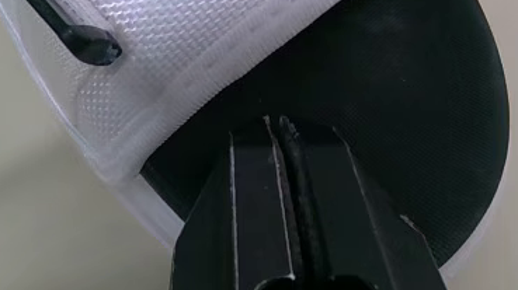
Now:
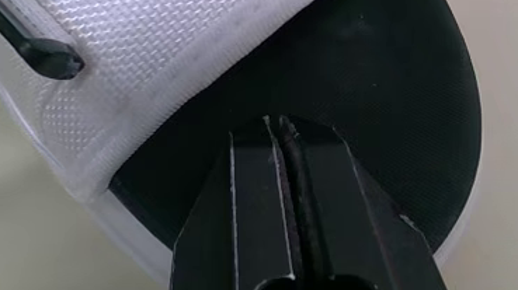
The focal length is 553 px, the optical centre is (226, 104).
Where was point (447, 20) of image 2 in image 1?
[476, 18]
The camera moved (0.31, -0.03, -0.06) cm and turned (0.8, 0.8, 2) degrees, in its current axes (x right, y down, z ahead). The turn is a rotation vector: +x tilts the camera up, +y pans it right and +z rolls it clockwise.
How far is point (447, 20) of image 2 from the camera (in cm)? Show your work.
Same point in image 1: (476, 18)
Lens distortion: small
Without the rotation = (476, 18) rotated by (-0.8, -0.8, -2) degrees = (463, 18)
Shift in x = 463 - 447 = 16 px
Pixels from centre = 463 - 226 = 237 px
Depth = (focal length * move right - pixels from centre * move ahead) / shift = (553 * 0.31 - 237 * (-0.06)) / 16 = (171.43 - (-14.22)) / 16 = 185.65 / 16 = 11.6 cm
